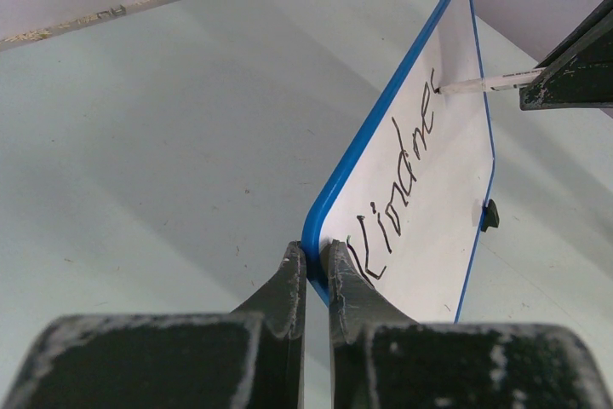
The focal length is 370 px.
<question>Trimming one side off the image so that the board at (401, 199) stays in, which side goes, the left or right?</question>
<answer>left</answer>
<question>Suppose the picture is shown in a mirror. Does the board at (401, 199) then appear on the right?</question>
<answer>no</answer>
